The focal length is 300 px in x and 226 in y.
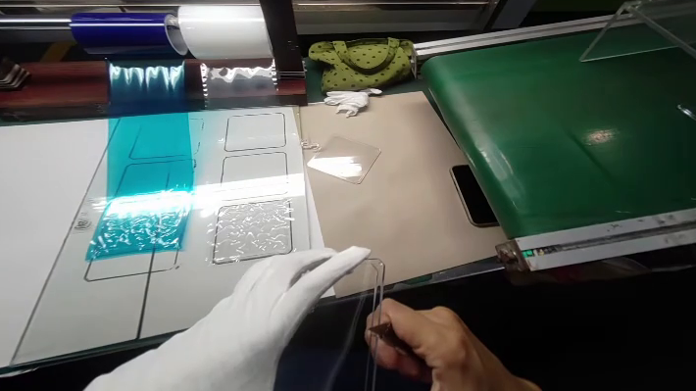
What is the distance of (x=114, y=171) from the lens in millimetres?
573

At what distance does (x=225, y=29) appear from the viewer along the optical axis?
0.444 metres

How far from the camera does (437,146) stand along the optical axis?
62.2 cm

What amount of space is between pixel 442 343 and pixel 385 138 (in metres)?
0.505

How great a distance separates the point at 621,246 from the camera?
31.5 cm

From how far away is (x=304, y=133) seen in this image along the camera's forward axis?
2.050 feet

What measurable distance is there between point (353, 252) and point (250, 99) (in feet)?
1.538

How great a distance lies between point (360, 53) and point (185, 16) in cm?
36.9

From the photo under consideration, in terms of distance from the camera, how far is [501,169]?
390mm

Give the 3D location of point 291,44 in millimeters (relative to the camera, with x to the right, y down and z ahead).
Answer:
(-113, -376, 521)

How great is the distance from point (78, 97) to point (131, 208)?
0.323m

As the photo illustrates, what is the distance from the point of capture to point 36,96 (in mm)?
607

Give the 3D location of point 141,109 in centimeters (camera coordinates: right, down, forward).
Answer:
(-38.0, -20.9, 56.5)

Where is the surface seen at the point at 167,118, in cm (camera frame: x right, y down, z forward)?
(-32.3, -18.1, 55.0)

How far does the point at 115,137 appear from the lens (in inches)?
22.32

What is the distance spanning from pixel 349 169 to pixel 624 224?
41.2 cm

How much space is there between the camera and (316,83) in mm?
673

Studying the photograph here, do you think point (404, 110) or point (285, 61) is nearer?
point (285, 61)

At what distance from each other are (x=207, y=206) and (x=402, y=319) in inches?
17.75
